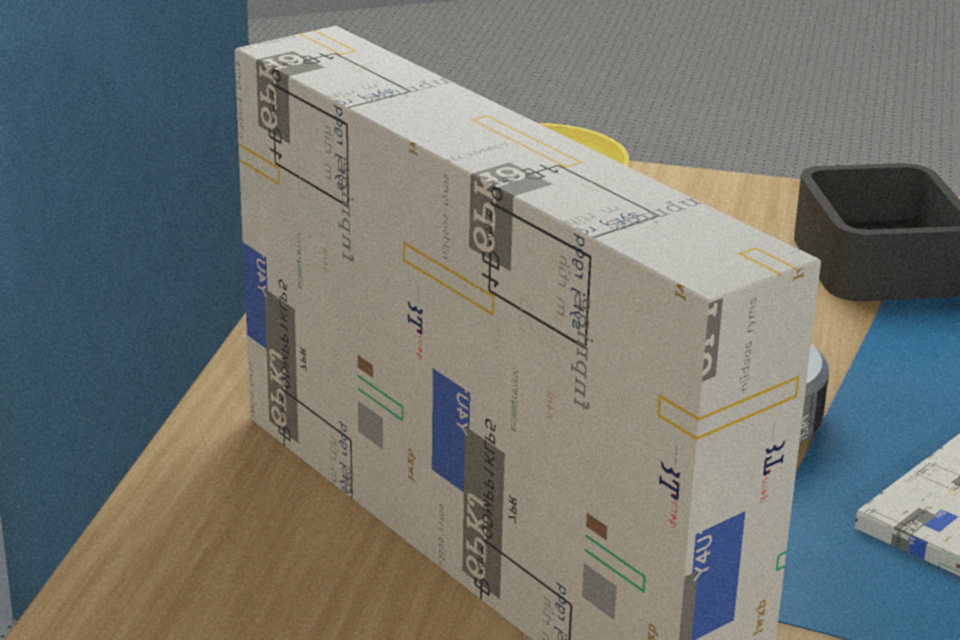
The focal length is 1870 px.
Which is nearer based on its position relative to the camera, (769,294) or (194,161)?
(769,294)

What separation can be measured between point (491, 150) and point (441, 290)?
0.208ft

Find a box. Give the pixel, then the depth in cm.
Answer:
[519, 348], 74.9 cm

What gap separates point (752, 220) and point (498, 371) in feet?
1.51

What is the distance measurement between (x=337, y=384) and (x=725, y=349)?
26.1 centimetres

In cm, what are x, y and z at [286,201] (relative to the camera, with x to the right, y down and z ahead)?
(-9.0, -5.5, 86.6)

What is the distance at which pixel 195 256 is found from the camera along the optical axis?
8.827 feet

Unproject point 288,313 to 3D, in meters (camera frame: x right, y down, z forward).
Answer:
(-0.092, -0.003, 0.894)

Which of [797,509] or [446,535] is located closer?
[446,535]

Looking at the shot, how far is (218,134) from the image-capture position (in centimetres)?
272.2

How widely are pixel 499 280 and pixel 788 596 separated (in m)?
0.21

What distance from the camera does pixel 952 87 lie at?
402.8cm

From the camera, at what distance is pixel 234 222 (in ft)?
9.32

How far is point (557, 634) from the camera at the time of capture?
2.574 feet

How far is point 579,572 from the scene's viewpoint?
0.76 m

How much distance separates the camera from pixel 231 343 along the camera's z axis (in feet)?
3.38

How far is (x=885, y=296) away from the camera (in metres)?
1.09

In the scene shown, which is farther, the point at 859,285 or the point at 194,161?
the point at 194,161
